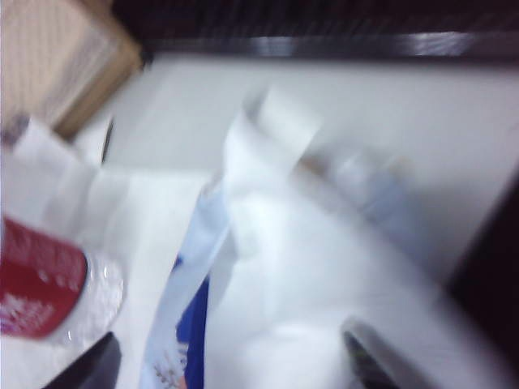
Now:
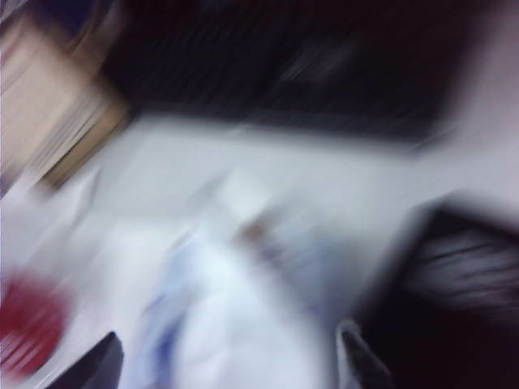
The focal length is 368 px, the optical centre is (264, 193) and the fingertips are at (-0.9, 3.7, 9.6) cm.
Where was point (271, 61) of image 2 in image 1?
out of view
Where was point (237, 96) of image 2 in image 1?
[266, 22]
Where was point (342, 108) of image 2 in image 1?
[404, 23]
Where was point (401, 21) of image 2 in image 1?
out of view
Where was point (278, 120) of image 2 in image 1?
[318, 47]
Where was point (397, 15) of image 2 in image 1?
out of view
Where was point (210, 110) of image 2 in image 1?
[234, 43]
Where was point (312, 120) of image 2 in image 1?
[362, 43]
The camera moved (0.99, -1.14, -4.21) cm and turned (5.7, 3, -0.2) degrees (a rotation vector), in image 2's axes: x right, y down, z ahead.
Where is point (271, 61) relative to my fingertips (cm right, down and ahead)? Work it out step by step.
In image 1: out of view, so can't triangulate
Depth by eye ≈ 30.7 cm
Right of the camera = (x − centre x) × depth / focal length = (271 − 264) × 30.7 / 368 = 0.6 cm
Down from the camera = (y − centre y) × depth / focal length = (61 − 193) × 30.7 / 368 = -11.0 cm
Offset = (right, down, depth) − fingertips = (0.6, -11.0, 30.7) − (-0.9, 3.7, 9.6) = (1.5, -14.7, 21.1) cm
If I closed now, would that point be between the fingertips? no
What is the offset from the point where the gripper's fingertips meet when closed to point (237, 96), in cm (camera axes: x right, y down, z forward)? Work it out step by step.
In image 1: (266, 22)
Lens distortion: small
With the camera's turn undone = (266, 22) rotated by (-5.7, -3, 0.2) degrees = (248, 65)
Shift in y = 65 − 96 = -31 px
Pixels from centre = 65 − 193 = -128 px
Depth = (focal length × move down − pixels from centre × move ahead) / shift = (368 × (-1.14) − (-128) × (-4.21)) / (-31) = (-419.52 − 538.88) / (-31) = -958.4 / (-31) = 30.9 cm
Right of the camera = (x − centre x) × depth / focal length = (237 − 264) × 30.9 / 368 = -2.3 cm
Down from the camera = (y − centre y) × depth / focal length = (96 − 193) × 30.9 / 368 = -8.1 cm
Offset = (right, down, depth) − fingertips = (-2.3, -8.1, 30.9) − (-0.9, 3.7, 9.6) = (-1.4, -11.8, 21.3) cm
If I closed now, would that point be between the fingertips? no
